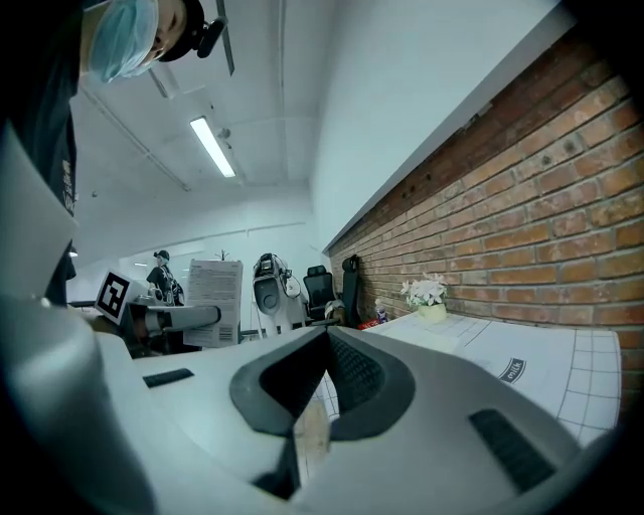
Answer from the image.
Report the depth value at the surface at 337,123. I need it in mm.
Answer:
1130
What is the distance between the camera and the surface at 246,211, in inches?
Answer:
118.0
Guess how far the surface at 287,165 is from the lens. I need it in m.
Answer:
2.749
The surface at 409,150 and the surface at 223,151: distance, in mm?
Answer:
2541
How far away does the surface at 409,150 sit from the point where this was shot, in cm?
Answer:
50.2
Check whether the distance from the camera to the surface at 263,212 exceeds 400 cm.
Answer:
no
